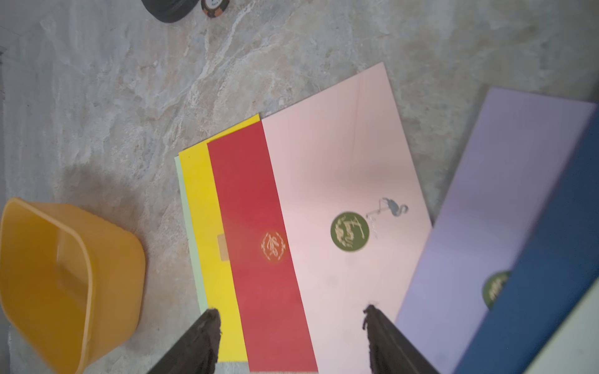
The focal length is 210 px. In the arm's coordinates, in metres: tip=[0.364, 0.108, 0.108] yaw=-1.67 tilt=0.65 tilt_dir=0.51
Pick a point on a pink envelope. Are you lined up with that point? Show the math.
Pink envelope: at (340, 169)
Going straight down, the gripper lands at: (335, 266)
Offset right in the picture ≈ 0.005 m
Offset up in the picture ≈ 0.078 m
Picture right, in the arm's axes = (cos(yaw), sin(yaw)) = (cos(-1.67), sin(-1.67)) = (-0.099, -0.995)
Picture up, in the arm's axes = (-sin(yaw), cos(yaw)) = (0.995, -0.099)
Move = offset right × picture right + offset up × picture up = 0.005 × (-0.099, -0.995) + 0.078 × (0.995, -0.099) = (0.077, -0.013) m
Goal = tip + move = (0.364, 0.108) + (0.077, -0.013) = (0.441, 0.095) m
Length of the move = √(0.077² + (-0.013)²) = 0.078 m
Lined up (within 0.02 m)? 0.078 ≥ 0.02, so no
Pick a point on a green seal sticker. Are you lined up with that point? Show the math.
Green seal sticker: at (350, 231)
Going straight down, the gripper lands at: (335, 266)
Offset right in the picture ≈ 0.012 m
Offset up in the picture ≈ 0.028 m
Picture right, in the arm's axes = (cos(yaw), sin(yaw)) = (cos(-1.67), sin(-1.67)) = (-0.099, -0.995)
Picture up, in the arm's axes = (-sin(yaw), cos(yaw)) = (0.995, -0.099)
Move = offset right × picture right + offset up × picture up = 0.012 × (-0.099, -0.995) + 0.028 × (0.995, -0.099) = (0.027, -0.015) m
Goal = tip + move = (0.364, 0.108) + (0.027, -0.015) = (0.391, 0.093) m
Length of the move = √(0.027² + (-0.015)²) = 0.031 m
Lined up (within 0.02 m)? 0.031 ≥ 0.02, so no
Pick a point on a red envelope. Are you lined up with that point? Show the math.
Red envelope: at (259, 208)
Going straight down, the gripper lands at: (335, 266)
Offset right in the picture ≈ -0.075 m
Offset up in the picture ≈ 0.047 m
Picture right, in the arm's axes = (cos(yaw), sin(yaw)) = (cos(-1.67), sin(-1.67)) = (-0.099, -0.995)
Picture up, in the arm's axes = (-sin(yaw), cos(yaw)) = (0.995, -0.099)
Move = offset right × picture right + offset up × picture up = -0.075 × (-0.099, -0.995) + 0.047 × (0.995, -0.099) = (0.054, 0.070) m
Goal = tip + move = (0.364, 0.108) + (0.054, 0.070) = (0.418, 0.178) m
Length of the move = √(0.054² + 0.070²) = 0.088 m
Lined up (within 0.02 m)? 0.088 ≥ 0.02, so no
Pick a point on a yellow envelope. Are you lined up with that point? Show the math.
Yellow envelope: at (198, 194)
Going straight down, the gripper lands at: (335, 266)
Offset right in the picture ≈ -0.157 m
Offset up in the picture ≈ 0.062 m
Picture right, in the arm's axes = (cos(yaw), sin(yaw)) = (cos(-1.67), sin(-1.67)) = (-0.099, -0.995)
Picture up, in the arm's axes = (-sin(yaw), cos(yaw)) = (0.995, -0.099)
Move = offset right × picture right + offset up × picture up = -0.157 × (-0.099, -0.995) + 0.062 × (0.995, -0.099) = (0.077, 0.150) m
Goal = tip + move = (0.364, 0.108) + (0.077, 0.150) = (0.441, 0.258) m
Length of the move = √(0.077² + 0.150²) = 0.169 m
Lined up (within 0.02 m)? 0.169 ≥ 0.02, so no
